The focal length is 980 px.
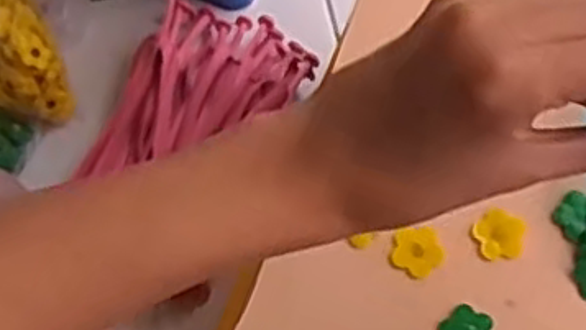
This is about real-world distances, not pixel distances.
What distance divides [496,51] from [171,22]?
44.9 centimetres

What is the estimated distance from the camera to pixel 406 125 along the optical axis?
11.37 inches

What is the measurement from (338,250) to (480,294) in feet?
0.219

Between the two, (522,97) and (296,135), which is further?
(296,135)

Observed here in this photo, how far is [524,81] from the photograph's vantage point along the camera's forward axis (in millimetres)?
270

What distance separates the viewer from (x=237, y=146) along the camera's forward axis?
311mm

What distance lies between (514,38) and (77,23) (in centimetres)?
51.1

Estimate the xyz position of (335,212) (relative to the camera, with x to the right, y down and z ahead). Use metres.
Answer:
(0.013, 0.015, 0.307)

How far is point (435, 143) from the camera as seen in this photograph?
28.5 centimetres

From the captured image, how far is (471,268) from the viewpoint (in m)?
0.445

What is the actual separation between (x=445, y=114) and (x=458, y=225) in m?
0.180

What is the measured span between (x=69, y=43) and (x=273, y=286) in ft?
1.187

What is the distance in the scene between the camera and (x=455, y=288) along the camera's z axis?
44.3 centimetres

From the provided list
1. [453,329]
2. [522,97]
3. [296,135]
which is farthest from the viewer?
[453,329]

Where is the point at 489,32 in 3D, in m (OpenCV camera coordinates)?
(0.055, -0.037, 0.277)

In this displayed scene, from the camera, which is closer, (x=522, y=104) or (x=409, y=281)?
(x=522, y=104)

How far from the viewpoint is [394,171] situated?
29.5 centimetres

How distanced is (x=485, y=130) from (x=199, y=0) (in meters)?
0.501

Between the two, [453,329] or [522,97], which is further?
[453,329]

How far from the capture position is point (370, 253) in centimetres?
44.9

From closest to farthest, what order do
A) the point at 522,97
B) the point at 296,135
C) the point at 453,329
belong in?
the point at 522,97 < the point at 296,135 < the point at 453,329

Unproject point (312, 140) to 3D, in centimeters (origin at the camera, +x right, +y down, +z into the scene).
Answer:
(0.6, -0.8, 30.7)

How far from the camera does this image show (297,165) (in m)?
0.306
